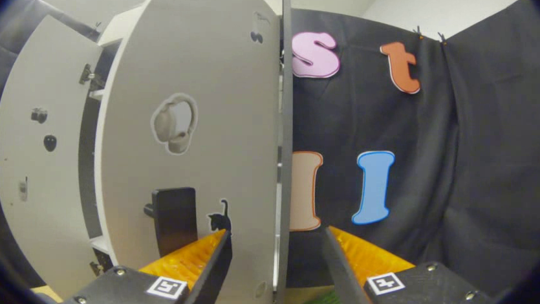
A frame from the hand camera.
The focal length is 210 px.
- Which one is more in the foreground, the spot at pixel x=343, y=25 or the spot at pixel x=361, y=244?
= spot at pixel x=361, y=244
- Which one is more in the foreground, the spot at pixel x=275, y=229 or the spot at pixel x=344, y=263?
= spot at pixel x=344, y=263
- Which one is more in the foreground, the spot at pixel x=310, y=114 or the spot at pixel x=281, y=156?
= spot at pixel x=281, y=156
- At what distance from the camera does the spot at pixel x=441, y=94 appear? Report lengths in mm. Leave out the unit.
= 658
